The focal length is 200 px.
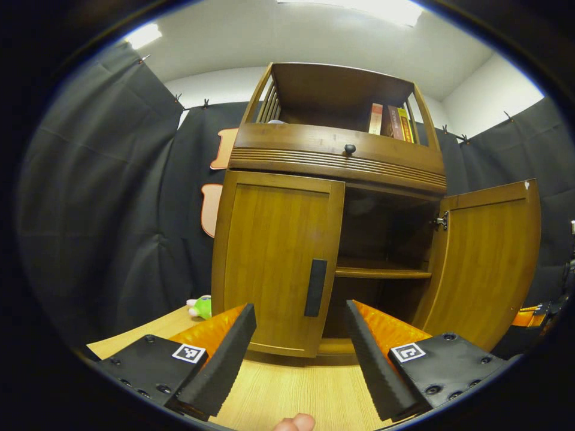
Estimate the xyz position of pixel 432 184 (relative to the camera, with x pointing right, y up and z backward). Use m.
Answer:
(0.360, 0.090, -0.372)

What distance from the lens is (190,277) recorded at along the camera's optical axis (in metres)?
1.024

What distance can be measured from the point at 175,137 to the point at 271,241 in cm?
109.7

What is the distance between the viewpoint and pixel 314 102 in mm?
801

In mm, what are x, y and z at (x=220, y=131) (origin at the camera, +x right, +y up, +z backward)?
(-421, 583, -1028)

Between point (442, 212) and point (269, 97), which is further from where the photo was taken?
point (269, 97)

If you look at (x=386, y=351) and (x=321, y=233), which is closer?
(x=386, y=351)

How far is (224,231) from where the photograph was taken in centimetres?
42.1

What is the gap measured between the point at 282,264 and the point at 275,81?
0.833m

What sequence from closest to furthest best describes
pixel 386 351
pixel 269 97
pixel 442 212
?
1. pixel 386 351
2. pixel 442 212
3. pixel 269 97

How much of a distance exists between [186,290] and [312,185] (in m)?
1.093

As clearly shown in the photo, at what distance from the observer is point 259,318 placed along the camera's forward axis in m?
0.404

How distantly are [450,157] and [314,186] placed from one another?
117.8 cm

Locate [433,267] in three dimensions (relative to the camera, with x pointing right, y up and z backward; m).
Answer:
(0.370, -0.149, -0.365)

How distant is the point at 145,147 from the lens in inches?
29.80

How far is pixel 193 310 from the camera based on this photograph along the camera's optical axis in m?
0.613

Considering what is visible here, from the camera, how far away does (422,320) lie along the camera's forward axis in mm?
334

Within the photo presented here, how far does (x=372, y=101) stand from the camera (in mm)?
692

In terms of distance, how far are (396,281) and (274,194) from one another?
558 millimetres

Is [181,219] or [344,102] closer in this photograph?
[344,102]

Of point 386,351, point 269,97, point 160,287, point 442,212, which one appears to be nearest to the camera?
point 386,351

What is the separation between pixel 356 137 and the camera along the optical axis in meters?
0.424

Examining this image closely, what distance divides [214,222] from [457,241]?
1.004 metres
